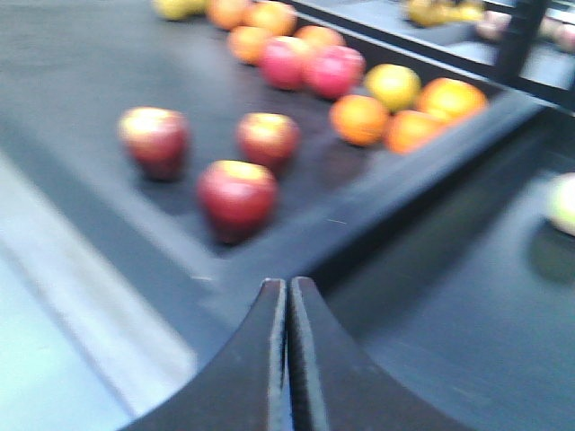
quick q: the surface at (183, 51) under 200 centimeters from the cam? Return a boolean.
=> True
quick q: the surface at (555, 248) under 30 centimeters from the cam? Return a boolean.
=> False
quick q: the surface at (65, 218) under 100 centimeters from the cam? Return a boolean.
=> True
